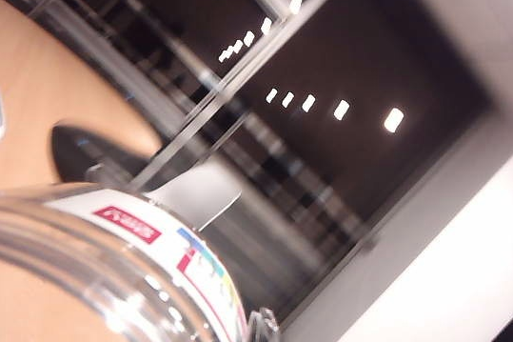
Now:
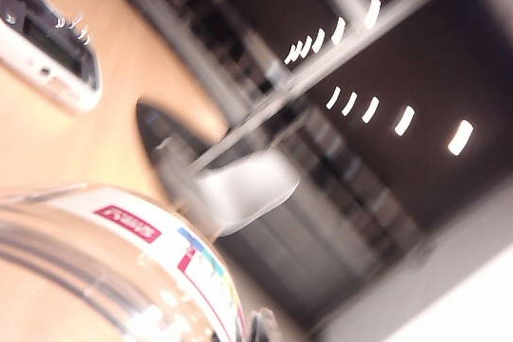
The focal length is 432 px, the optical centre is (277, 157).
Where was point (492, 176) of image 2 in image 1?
[424, 158]
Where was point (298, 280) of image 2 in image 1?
[255, 285]
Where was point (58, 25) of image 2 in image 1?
out of view
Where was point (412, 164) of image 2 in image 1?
[349, 156]
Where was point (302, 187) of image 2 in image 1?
[246, 192]
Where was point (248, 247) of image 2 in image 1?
hidden
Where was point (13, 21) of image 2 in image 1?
out of view
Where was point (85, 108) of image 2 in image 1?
out of view
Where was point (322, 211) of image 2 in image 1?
[269, 214]
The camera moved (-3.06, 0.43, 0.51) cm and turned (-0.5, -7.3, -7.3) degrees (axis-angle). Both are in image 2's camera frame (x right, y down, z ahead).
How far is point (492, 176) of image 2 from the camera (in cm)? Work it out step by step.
In image 1: (424, 158)
Lens distortion: small
Corrected for the turn = (424, 158) rotated by (0.5, 7.3, 7.3) degrees = (487, 177)
Shift in x = 487 - 492 = -5 px, too small to triangulate
Depth ≈ 313.8 cm
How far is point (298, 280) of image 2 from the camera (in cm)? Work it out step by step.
In image 1: (255, 285)
Lens distortion: small
Corrected for the turn = (255, 285) rotated by (0.5, 7.3, 7.3) degrees = (294, 281)
Shift in x = 294 - 298 = -4 px, too small to triangulate
Depth ≈ 325.6 cm
